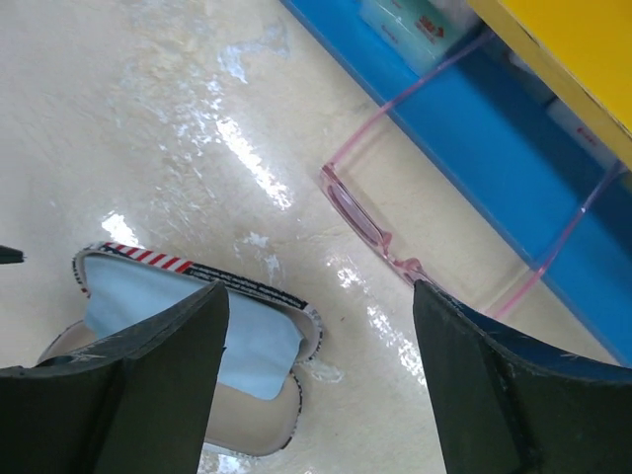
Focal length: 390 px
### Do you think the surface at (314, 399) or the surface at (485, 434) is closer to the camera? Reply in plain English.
The surface at (485, 434), I think.

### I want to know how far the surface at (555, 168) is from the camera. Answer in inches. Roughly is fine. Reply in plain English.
Roughly 11 inches.

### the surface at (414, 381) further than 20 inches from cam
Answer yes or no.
No

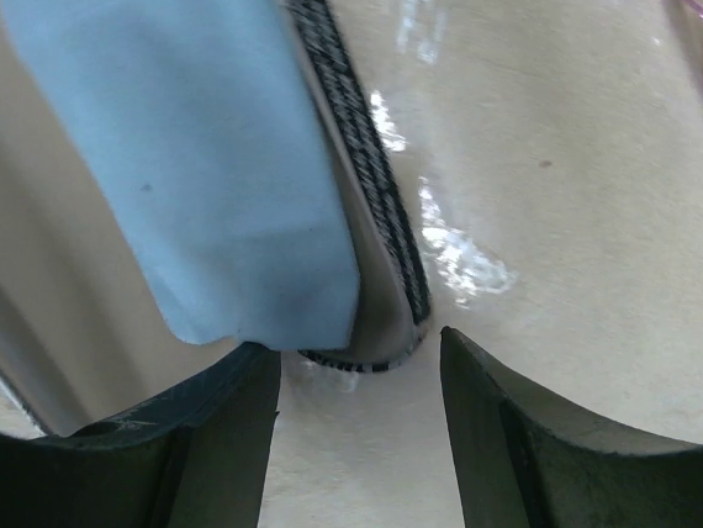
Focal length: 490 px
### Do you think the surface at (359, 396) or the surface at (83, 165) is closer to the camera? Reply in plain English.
The surface at (83, 165), I think.

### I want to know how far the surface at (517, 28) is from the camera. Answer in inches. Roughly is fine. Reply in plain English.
Roughly 5 inches.

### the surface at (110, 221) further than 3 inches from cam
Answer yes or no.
Yes

